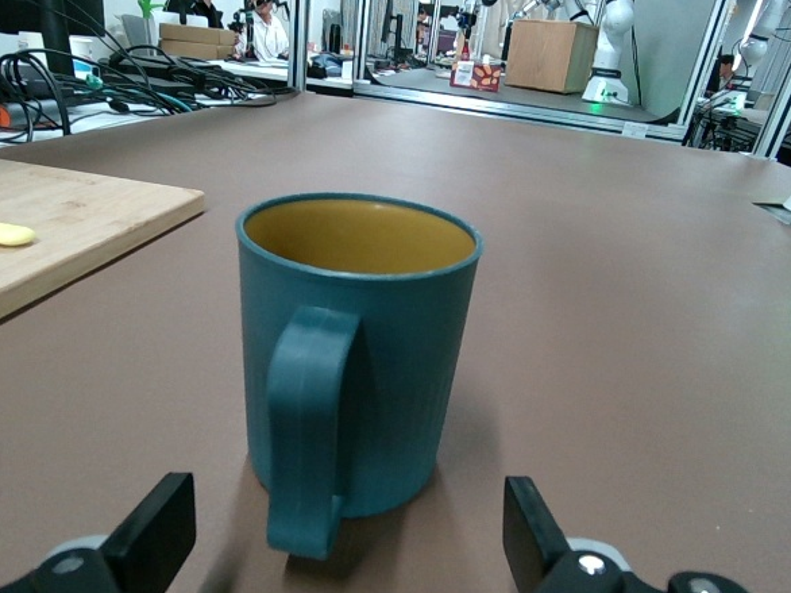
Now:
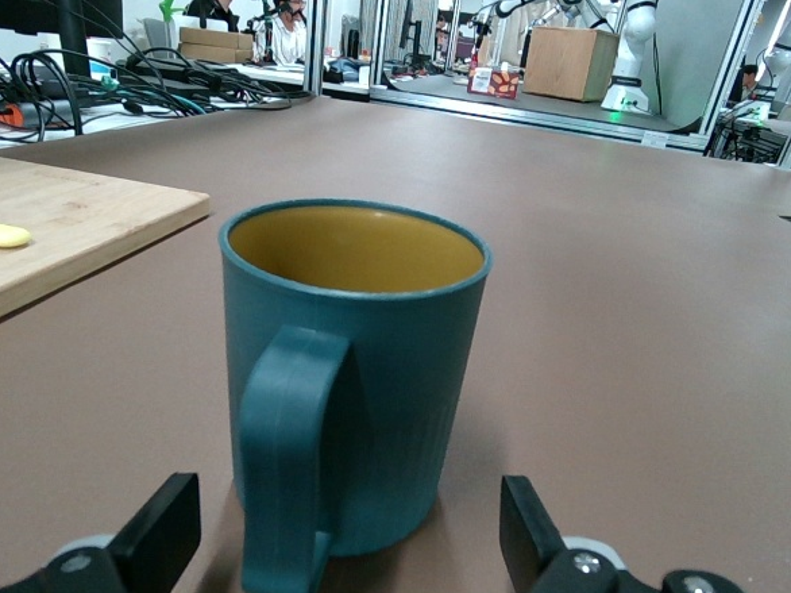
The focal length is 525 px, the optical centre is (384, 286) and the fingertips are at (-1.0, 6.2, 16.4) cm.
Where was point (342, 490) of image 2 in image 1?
[353, 455]
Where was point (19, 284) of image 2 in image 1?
[28, 280]
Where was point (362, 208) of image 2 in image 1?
[362, 201]
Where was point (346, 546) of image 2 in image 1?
[356, 507]
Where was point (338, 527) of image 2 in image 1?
[349, 490]
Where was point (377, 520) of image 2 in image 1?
[383, 484]
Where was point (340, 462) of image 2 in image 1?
[351, 429]
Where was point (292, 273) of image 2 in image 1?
[305, 258]
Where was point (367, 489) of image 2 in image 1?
[375, 455]
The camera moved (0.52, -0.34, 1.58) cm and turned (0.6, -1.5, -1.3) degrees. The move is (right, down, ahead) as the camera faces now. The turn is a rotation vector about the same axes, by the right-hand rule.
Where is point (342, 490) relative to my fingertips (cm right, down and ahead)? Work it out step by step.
In image 1: (353, 455)
Lens distortion: small
Without the rotation = (353, 455) rotated by (-0.6, 1.5, 1.3) degrees = (363, 460)
Parallax in y = 460 - 490 = -30 px
Pixels from centre = 460 - 286 = 174 px
Depth = (focal length · move down - pixels from centre · move ahead) / parallax = (525 · (-0.34) - 174 · 1.58) / (-30) = (-178.5 - 274.92) / (-30) = -453.42 / (-30) = 15.1 cm
Right of the camera = (x - centre x) · depth / focal length = (342 - 384) · 15.1 / 525 = -1.2 cm
Down from the camera = (y - centre y) · depth / focal length = (490 - 286) · 15.1 / 525 = 5.9 cm
Offset = (right, down, depth) - fingertips = (-1.2, 5.9, 15.1) - (-1.0, 6.2, 16.4) = (-0.2, -0.3, -1.3) cm
Would the fingertips close on that exact spot? yes
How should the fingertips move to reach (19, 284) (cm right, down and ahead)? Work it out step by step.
In image 1: (28, 280)
Lens distortion: small
Without the rotation = (28, 280) rotated by (-0.6, 1.5, 1.3) degrees = (48, 278)
Parallax in x = 48 - 19 = 29 px
Pixels from centre = 48 - 384 = -336 px
Depth = (focal length · move right - pixels from centre · move ahead) / parallax = (525 · 0.52 - (-336) · 1.58) / 29 = (273 - (-530.88)) / 29 = 803.88 / 29 = 27.7 cm
Right of the camera ≈ -19.5 cm
Down from the camera ≈ -0.1 cm
Offset = (right, down, depth) - fingertips = (-19.5, -0.1, 27.7) - (-1.0, 6.2, 16.4) = (-18.5, -6.3, 11.3) cm
Would the fingertips close on that exact spot? no
